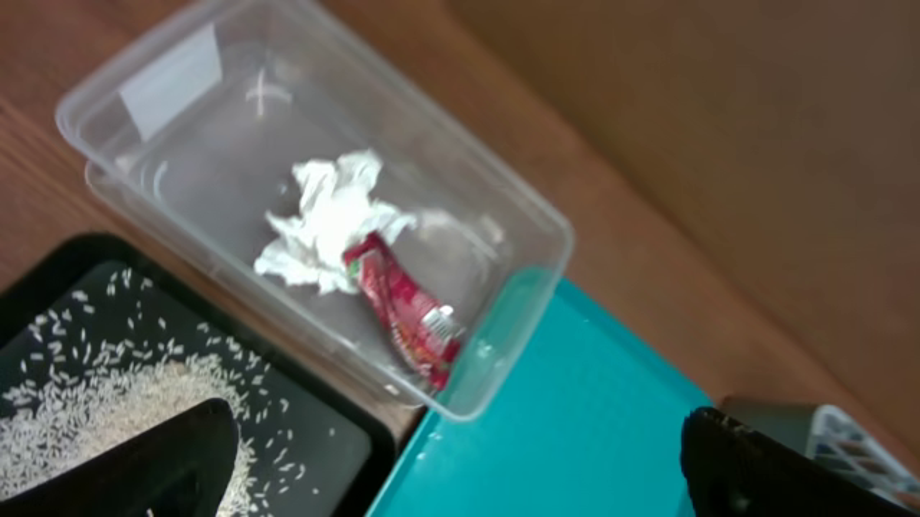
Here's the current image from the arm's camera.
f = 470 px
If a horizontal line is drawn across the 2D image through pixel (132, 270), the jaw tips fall below it.
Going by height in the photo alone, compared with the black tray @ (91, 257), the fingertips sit lower.
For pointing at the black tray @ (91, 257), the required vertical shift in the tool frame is down.
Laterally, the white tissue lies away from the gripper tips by 94 mm left.
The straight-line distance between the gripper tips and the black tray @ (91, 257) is 357 mm.
